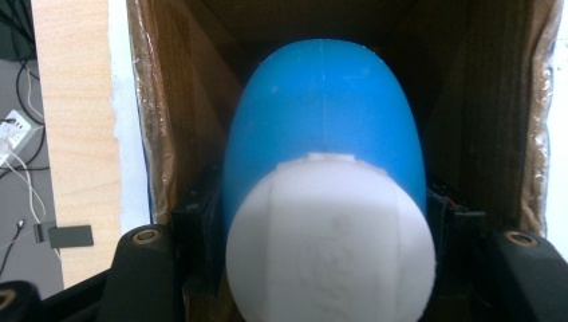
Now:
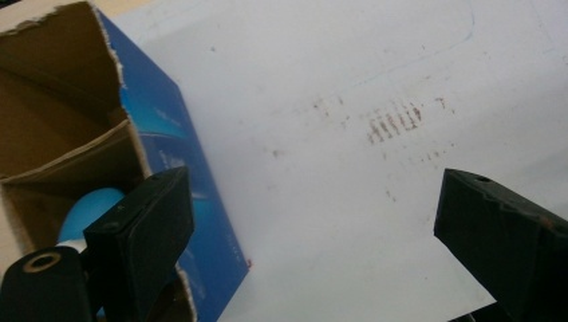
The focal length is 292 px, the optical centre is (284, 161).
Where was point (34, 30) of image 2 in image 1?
out of view
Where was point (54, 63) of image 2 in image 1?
out of view
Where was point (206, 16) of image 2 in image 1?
out of view
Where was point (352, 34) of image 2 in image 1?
out of view
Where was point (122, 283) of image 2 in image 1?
on the gripper
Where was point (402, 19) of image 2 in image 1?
out of view
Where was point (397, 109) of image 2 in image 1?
out of view
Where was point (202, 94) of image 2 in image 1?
out of view
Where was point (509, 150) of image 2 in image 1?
out of view
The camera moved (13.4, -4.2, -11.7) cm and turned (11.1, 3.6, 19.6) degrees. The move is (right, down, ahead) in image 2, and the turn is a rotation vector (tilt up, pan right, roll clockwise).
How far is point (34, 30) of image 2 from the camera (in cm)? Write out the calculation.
Same point in image 1: out of view, so can't triangulate
Depth ≈ 21.0 cm
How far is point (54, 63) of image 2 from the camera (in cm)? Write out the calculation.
Same point in image 1: out of view, so can't triangulate
Depth ≈ 24.6 cm
